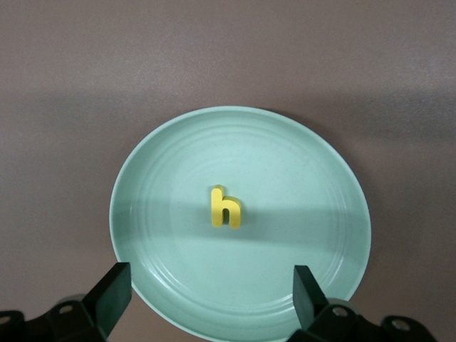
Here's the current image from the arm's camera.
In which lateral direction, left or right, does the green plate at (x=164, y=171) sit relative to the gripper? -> left
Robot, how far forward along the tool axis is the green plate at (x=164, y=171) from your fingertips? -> 0.066 m
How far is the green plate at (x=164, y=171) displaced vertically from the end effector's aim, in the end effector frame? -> 0.059 m up
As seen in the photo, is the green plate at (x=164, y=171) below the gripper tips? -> no
